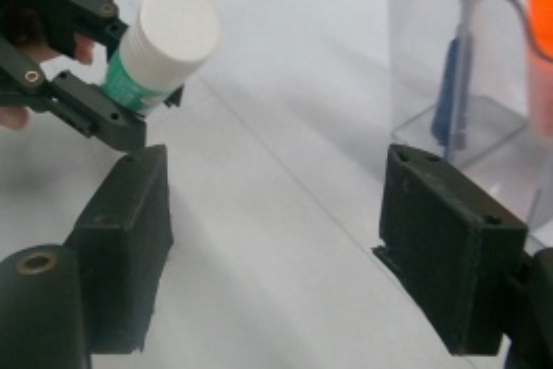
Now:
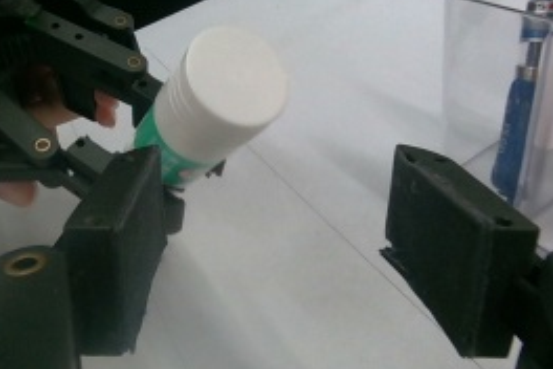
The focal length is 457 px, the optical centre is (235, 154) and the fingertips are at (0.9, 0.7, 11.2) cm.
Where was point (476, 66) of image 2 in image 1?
[417, 24]
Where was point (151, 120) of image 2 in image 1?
[118, 58]
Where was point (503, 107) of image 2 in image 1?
[443, 64]
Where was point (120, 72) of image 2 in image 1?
[95, 17]
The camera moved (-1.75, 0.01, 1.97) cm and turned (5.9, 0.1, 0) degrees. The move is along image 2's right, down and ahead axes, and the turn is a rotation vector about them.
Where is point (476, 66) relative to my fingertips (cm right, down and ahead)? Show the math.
Match in image 1: (417, 24)
Lens distortion: small
Without the rotation = (417, 24) rotated by (-5.9, -0.1, 0) degrees = (412, 74)
Parallax in x = 412 - 476 = -64 px
Pixels from centre = 412 - 235 = 177 px
Depth = (focal length × move right - pixels from centre × move ahead) / parallax = (457 × (-1.75) - 177 × 1.97) / (-64) = (-799.75 - 348.69) / (-64) = -1148.44 / (-64) = 17.9 cm
Right of the camera = (x - centre x) × depth / focal length = (476 - 235) × 17.9 / 457 = 9.4 cm
Down from the camera = (y - centre y) × depth / focal length = (66 - 154) × 17.9 / 457 = -3.4 cm
Offset = (right, down, depth) - fingertips = (9.4, -3.4, 17.9) - (0.9, 0.7, 11.2) = (8.5, -4.1, 6.7) cm
Between the fingers? no
